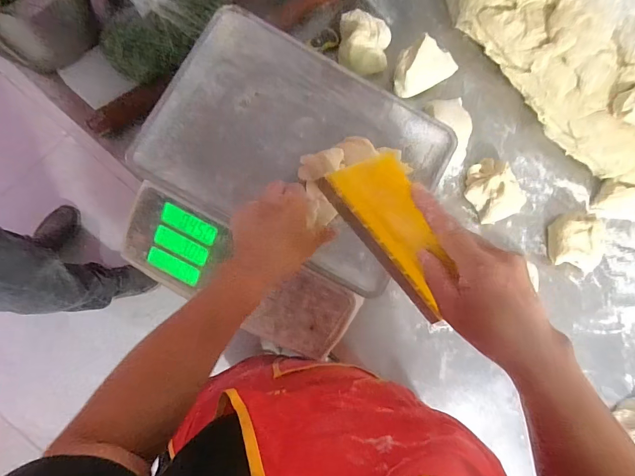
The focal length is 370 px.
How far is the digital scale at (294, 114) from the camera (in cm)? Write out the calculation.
Endpoints: (135, 134), (390, 279)
True size ≈ 39.0 cm
Apparent size = √((390 - 135)² + (279 - 134)²) = 293 px
Depth = focal length × true size / apparent size = 370 × 39.0 / 293 = 49.2 cm
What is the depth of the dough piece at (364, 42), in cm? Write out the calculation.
Endpoints: (364, 11), (364, 77)
True size ≈ 9.9 cm
Apparent size = 77 - 11 = 66 px
Depth = focal length × true size / apparent size = 370 × 9.9 / 66 = 55.5 cm
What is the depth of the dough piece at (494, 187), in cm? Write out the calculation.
Endpoints: (476, 163), (507, 218)
True size ≈ 9.5 cm
Apparent size = √((507 - 476)² + (218 - 163)²) = 63 px
Depth = focal length × true size / apparent size = 370 × 9.5 / 63 = 55.8 cm
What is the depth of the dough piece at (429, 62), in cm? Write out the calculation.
Endpoints: (394, 92), (448, 51)
True size ≈ 10.4 cm
Apparent size = √((448 - 394)² + (92 - 51)²) = 68 px
Depth = focal length × true size / apparent size = 370 × 10.4 / 68 = 56.6 cm
